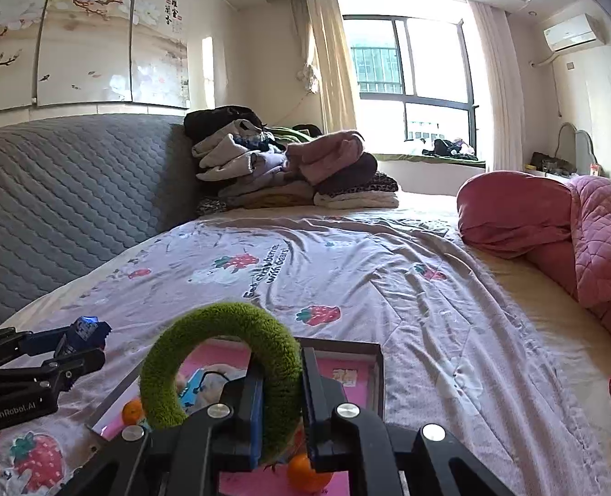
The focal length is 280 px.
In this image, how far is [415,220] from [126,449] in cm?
101.2

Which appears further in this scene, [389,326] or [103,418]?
[389,326]

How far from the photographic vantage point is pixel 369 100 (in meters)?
3.039

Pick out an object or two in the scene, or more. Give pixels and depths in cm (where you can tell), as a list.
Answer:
- pink quilt [584,240]
- grey quilted headboard [36,203]
- fuzzy green ring [223,331]
- tray [347,347]: 34.3 cm

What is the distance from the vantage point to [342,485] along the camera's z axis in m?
0.174

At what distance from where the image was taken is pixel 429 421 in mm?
236

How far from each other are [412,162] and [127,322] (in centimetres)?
277.5

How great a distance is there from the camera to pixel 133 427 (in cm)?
5.6

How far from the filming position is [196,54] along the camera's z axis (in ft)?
5.569

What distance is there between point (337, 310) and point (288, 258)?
0.800ft

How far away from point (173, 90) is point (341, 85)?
149.6cm

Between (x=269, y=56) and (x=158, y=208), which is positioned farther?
(x=269, y=56)

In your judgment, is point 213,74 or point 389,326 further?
point 213,74

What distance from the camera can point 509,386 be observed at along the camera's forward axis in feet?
0.817

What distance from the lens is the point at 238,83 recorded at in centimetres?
245.6

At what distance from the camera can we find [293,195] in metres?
1.307

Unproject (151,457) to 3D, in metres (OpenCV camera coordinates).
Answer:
(-0.041, 0.055, 0.051)

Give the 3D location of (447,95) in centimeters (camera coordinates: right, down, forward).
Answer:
(177.9, -194.4, 279.6)
